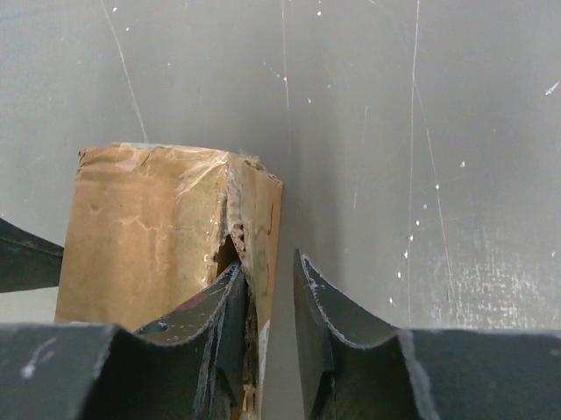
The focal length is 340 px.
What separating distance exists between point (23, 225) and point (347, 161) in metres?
0.236

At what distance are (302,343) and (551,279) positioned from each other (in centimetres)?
12.6

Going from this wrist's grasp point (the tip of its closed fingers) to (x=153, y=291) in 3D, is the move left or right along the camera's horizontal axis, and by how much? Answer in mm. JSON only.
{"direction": "left", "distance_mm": 45}

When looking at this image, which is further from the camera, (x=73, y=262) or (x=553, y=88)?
(x=553, y=88)

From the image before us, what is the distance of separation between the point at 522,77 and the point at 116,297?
0.211 m

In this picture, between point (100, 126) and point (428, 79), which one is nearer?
point (428, 79)

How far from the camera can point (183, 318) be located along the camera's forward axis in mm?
78

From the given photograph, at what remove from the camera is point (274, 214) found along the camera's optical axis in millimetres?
180

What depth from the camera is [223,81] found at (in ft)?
0.695

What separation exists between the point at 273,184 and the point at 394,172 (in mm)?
63

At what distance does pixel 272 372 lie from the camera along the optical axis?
18.7 cm

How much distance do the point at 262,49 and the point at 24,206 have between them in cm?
20.5

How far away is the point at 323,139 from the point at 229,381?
13.8cm

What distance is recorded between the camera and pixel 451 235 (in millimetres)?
168

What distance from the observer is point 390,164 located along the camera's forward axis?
0.180 m

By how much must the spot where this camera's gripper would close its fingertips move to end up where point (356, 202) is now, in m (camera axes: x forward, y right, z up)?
(0.034, 0.044, 0.026)

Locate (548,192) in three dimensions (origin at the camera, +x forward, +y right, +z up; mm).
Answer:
(159, 125, 9)

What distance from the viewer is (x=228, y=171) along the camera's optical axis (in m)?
0.131

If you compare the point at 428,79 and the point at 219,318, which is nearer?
the point at 219,318

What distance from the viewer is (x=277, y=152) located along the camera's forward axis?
0.198m

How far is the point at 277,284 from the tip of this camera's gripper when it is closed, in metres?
0.046

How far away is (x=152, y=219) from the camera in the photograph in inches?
5.30

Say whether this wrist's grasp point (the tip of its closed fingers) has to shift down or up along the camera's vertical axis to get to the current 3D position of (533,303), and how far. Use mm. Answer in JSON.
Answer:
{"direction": "down", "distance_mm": 21}

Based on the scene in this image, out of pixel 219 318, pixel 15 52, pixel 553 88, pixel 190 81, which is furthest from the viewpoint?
pixel 15 52

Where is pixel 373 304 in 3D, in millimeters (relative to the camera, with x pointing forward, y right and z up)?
(176, 48, -47)

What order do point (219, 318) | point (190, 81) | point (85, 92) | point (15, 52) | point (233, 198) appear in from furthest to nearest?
point (15, 52)
point (85, 92)
point (190, 81)
point (233, 198)
point (219, 318)

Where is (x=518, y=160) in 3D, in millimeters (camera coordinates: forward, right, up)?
(163, 114, 25)
